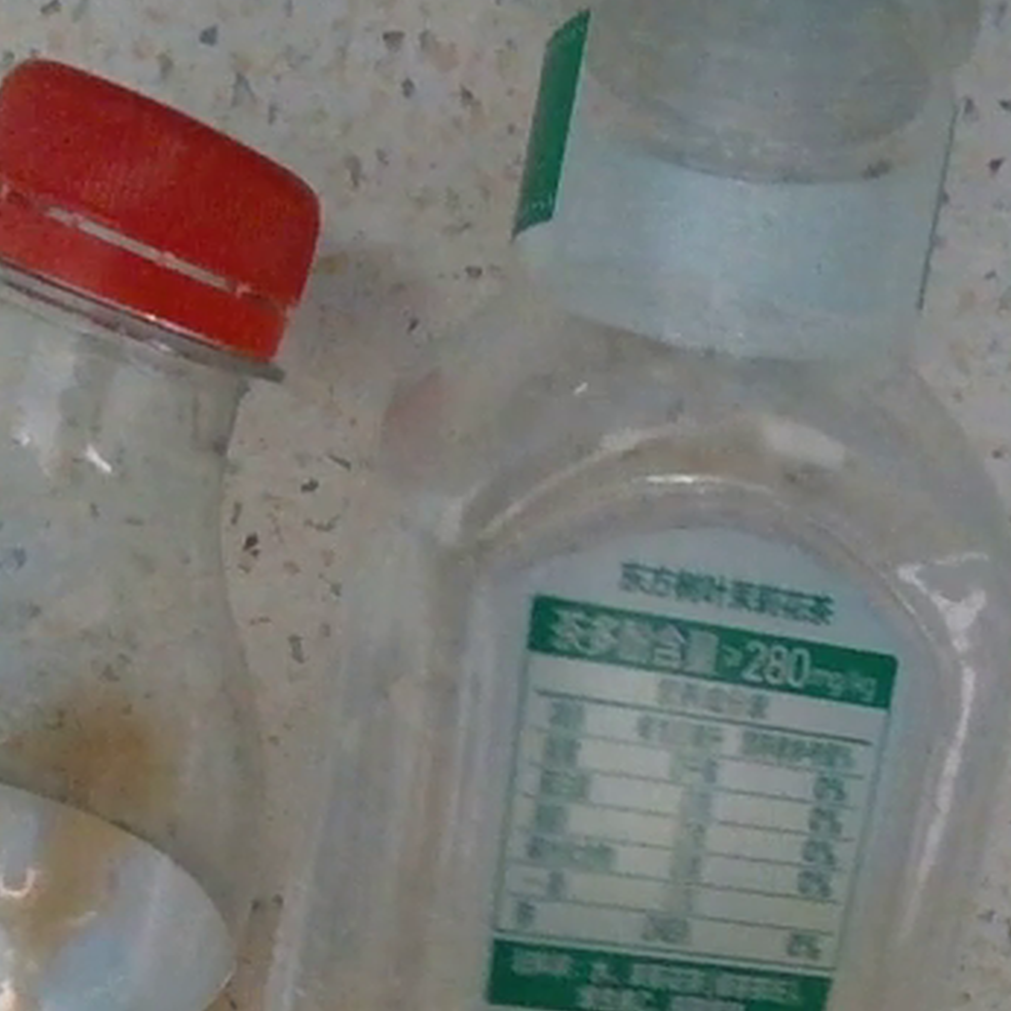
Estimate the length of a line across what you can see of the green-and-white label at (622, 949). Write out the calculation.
Real size ≈ 2.8 cm
Edges: (488, 937), (835, 968)
Size in the image = √((835 - 488)² + (968 - 937)²) = 348 px
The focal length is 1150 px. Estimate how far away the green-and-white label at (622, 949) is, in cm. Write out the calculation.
Depth = focal length × real size / size in the image = 1150 × 2.8 / 348 = 9.3 cm
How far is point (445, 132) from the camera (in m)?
0.14
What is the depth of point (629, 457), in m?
0.09
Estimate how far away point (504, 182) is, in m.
0.14
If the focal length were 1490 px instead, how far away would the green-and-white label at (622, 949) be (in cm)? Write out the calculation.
Depth = focal length × real size / size in the image = 1490 × 2.8 / 348 = 12.0 cm
